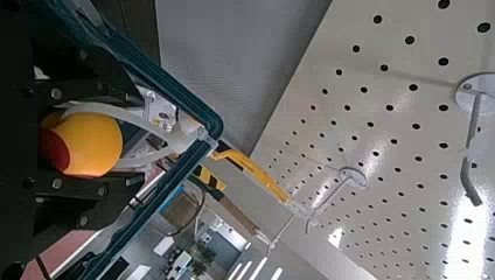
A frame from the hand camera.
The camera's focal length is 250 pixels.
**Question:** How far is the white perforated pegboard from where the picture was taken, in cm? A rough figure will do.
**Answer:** 24

